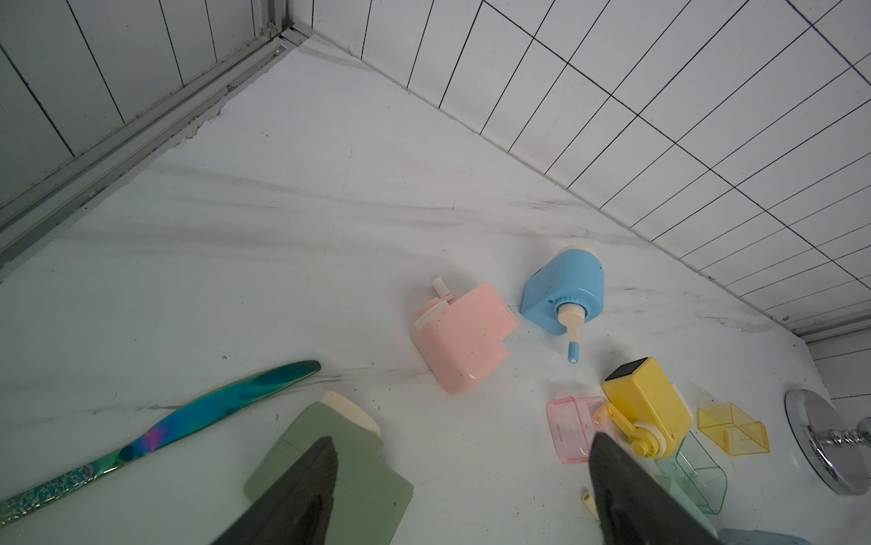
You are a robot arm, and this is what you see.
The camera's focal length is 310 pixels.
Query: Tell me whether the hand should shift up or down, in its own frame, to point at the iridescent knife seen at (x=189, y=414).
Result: down
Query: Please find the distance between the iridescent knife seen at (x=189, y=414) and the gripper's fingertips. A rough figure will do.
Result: 20 centimeters
